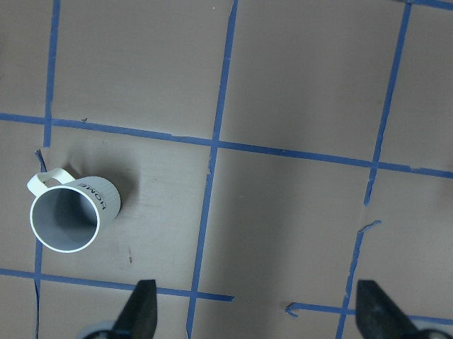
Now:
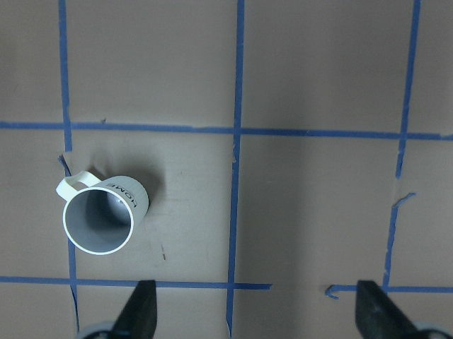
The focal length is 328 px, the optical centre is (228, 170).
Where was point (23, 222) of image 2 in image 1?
out of view
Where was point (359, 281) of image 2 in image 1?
on the gripper
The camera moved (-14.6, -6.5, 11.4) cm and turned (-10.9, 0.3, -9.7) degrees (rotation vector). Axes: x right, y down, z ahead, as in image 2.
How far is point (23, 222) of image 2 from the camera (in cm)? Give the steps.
Match in image 1: out of view, so can't triangulate
Estimated depth ≈ 42.0 cm
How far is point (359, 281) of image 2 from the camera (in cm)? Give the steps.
Match in image 1: it moves with the camera, so can't triangulate
Estimated depth ≈ 14.5 cm
